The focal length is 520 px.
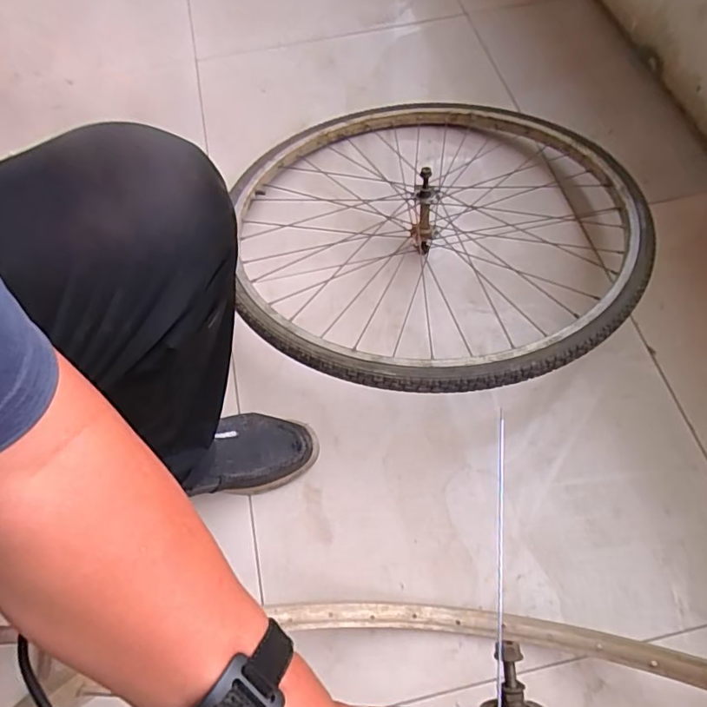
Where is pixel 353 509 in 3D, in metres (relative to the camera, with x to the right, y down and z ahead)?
(0.001, 0.201, 0.668)

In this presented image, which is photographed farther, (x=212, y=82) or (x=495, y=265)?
(x=212, y=82)

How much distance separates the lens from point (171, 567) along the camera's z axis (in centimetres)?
25.6

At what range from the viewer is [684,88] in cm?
84.1

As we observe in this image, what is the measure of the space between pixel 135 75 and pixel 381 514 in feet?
3.67

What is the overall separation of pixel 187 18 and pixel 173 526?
53.85 inches

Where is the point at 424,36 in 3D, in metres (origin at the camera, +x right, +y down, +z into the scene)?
(0.139, -0.622, 1.018)

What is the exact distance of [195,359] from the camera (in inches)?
17.71

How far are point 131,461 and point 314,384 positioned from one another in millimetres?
479

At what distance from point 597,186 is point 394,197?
28.9 centimetres

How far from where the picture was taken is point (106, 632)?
0.24 metres

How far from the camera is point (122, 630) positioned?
242 mm

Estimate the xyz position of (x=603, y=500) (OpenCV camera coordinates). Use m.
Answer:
(0.314, 0.185, 0.651)

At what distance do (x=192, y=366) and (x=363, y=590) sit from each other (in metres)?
0.35

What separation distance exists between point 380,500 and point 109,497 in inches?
18.48

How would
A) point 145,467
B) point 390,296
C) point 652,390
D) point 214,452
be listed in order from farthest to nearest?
point 390,296 → point 652,390 → point 214,452 → point 145,467

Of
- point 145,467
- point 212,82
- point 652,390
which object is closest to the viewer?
point 145,467

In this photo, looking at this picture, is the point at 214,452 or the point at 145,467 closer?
the point at 145,467

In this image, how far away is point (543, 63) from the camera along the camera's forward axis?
98.7 cm

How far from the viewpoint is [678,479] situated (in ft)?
2.15

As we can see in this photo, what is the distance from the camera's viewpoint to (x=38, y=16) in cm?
125.9

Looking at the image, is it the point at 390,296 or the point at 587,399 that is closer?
the point at 587,399

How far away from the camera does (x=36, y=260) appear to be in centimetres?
30.3
